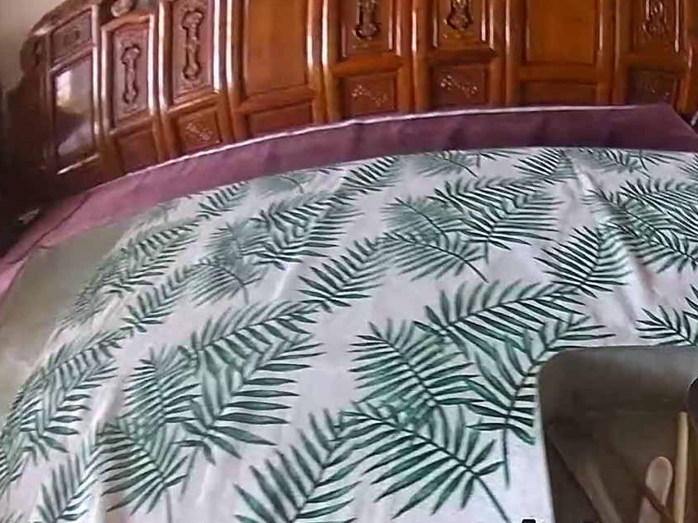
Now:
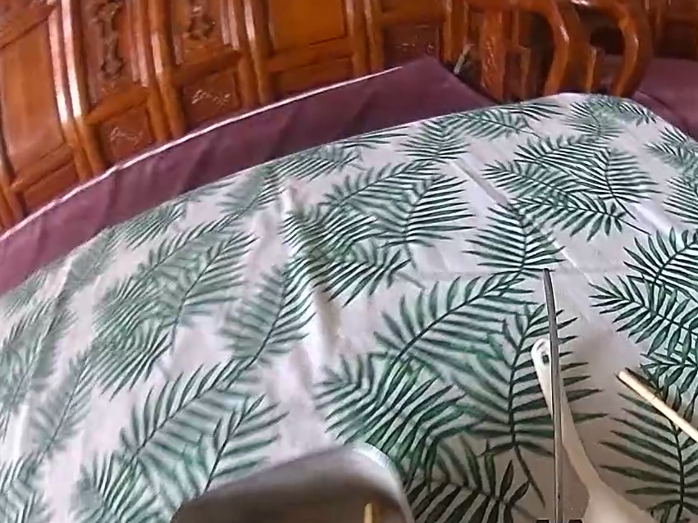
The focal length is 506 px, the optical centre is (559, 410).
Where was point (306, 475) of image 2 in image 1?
[663, 366]
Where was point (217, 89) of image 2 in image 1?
[466, 80]
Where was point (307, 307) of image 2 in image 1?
[625, 264]
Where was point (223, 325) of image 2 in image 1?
[540, 256]
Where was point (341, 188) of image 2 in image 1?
[635, 187]
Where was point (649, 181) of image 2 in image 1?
out of view
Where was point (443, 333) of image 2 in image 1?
out of view
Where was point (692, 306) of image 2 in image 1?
out of view
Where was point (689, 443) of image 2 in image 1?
out of view
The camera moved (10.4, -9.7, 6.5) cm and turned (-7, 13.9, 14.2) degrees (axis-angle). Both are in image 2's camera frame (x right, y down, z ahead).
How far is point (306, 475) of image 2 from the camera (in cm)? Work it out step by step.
Same point in image 1: (663, 366)
Lens distortion: too large to triangulate
Depth ≈ 21.9 cm
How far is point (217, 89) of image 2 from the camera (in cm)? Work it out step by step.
Same point in image 1: (466, 80)
Lens distortion: too large to triangulate
Depth ≈ 74.6 cm
